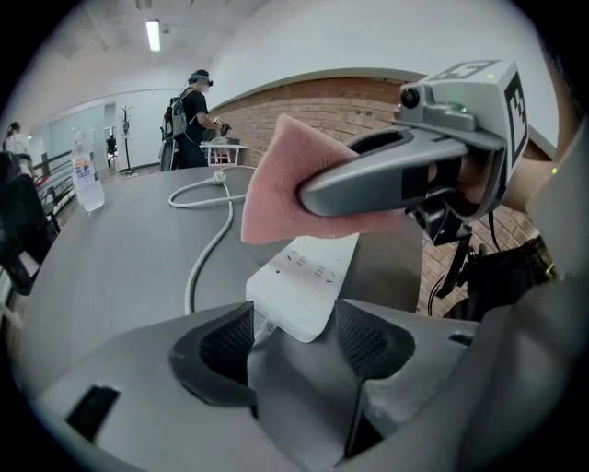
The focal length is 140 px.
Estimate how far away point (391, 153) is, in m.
0.076
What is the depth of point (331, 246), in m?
0.202
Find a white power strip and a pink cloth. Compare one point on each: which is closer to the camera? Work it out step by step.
White power strip: at (295, 290), depth ≈ 13.0 cm
Pink cloth: at (299, 151), depth ≈ 8.7 cm
Depths: 8.7 < 13.0
Closer to the camera: pink cloth
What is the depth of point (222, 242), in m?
0.199
